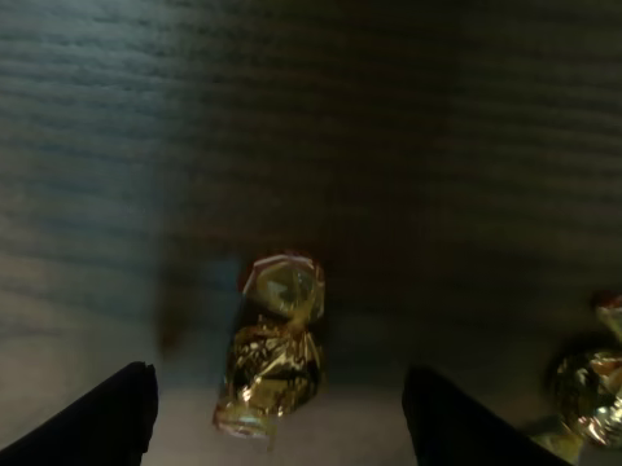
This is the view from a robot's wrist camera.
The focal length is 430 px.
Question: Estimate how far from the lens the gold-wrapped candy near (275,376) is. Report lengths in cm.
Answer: 9.2 centimeters.

